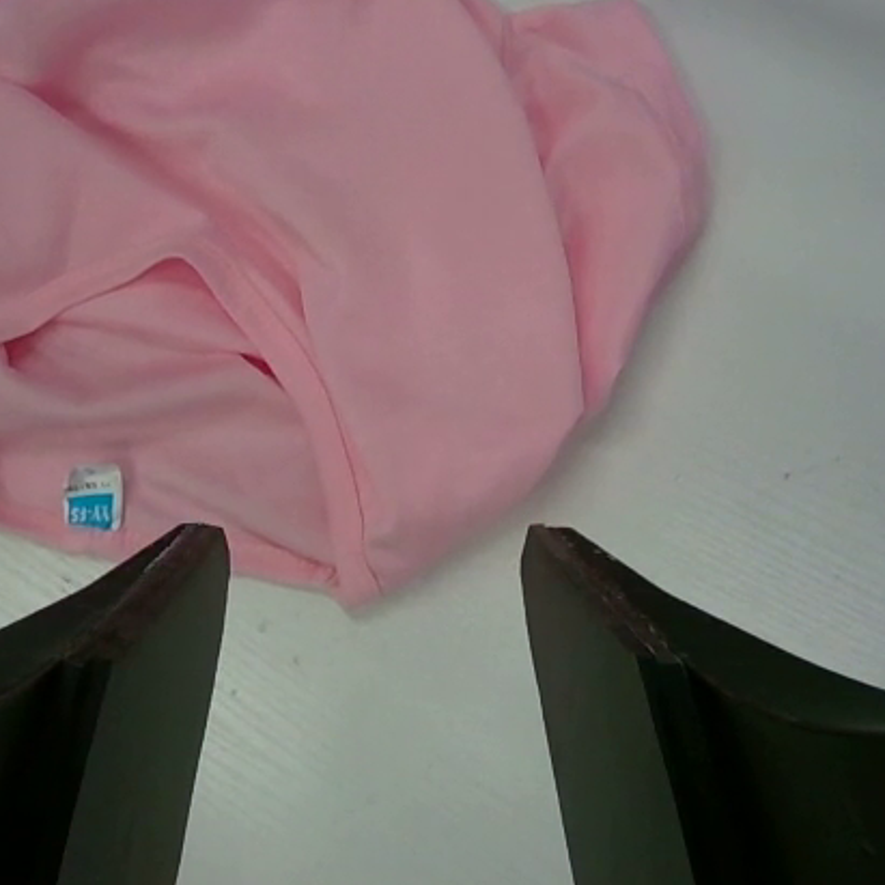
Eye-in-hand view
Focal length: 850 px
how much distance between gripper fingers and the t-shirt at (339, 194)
About 18.1 centimetres.
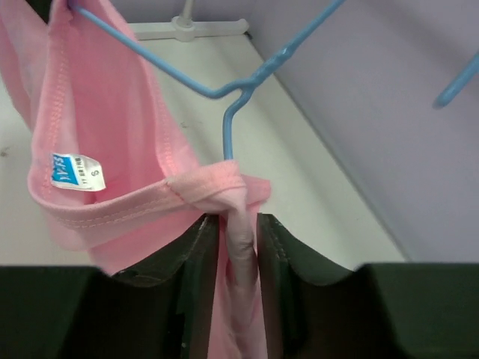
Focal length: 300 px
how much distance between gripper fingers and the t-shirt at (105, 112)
About 12.1 centimetres.
